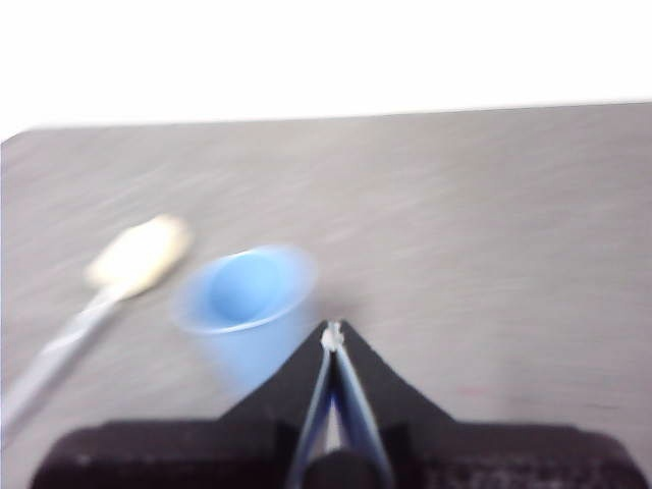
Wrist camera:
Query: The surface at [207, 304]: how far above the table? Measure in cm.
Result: Its height is 8.8 centimeters.
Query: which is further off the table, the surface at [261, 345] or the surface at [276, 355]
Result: It's the surface at [261, 345].
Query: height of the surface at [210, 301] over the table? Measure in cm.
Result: Its height is 8.6 centimeters.
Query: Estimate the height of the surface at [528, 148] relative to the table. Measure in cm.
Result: It's 0.0 centimeters up.
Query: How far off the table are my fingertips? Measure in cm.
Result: The tips are 21.9 centimeters up.
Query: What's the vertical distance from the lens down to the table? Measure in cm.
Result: It's 32.2 centimeters up.
